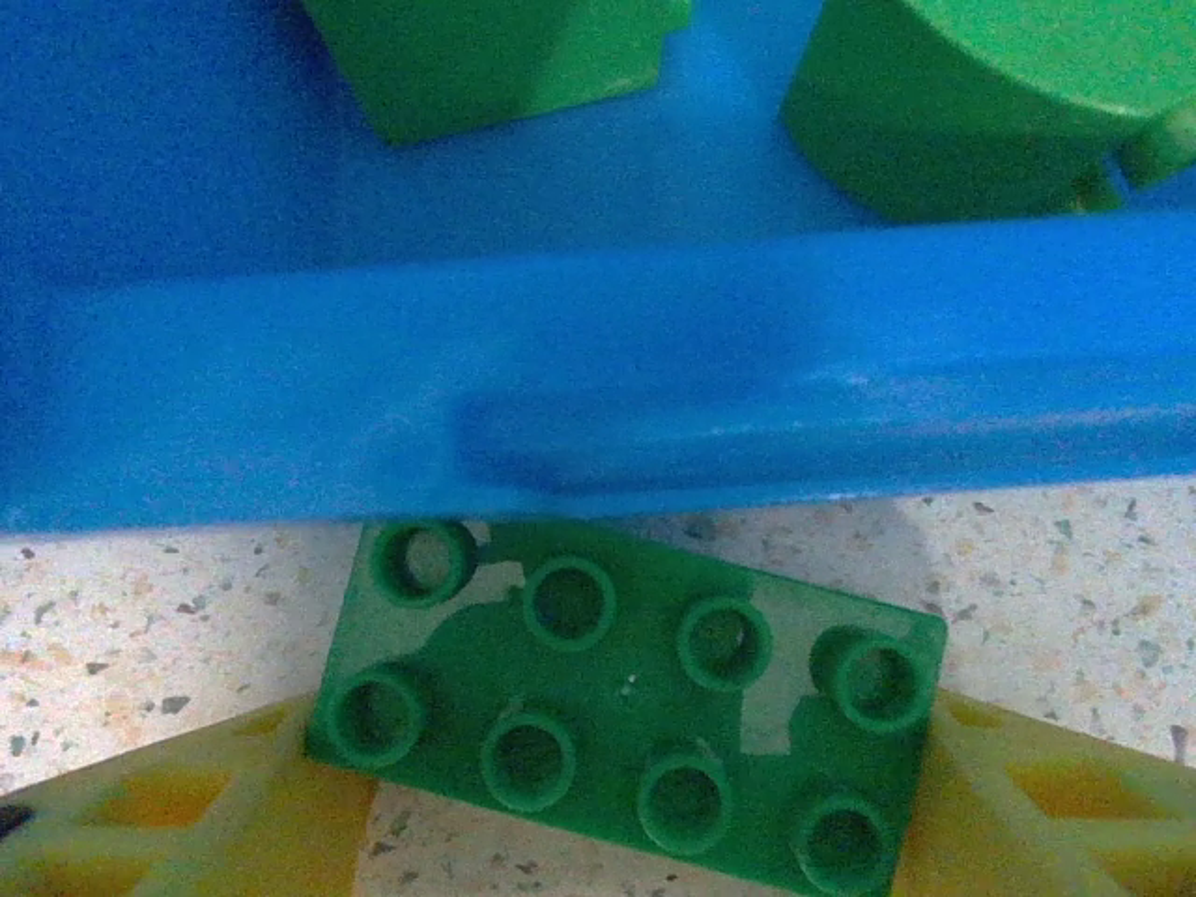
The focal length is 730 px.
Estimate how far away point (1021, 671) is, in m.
0.095
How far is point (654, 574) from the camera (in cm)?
8.3
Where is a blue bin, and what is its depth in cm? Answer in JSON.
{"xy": [832, 354], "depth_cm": 4.4}
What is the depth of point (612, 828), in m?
0.080
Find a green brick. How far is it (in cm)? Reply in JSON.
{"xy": [580, 677], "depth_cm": 8.2}
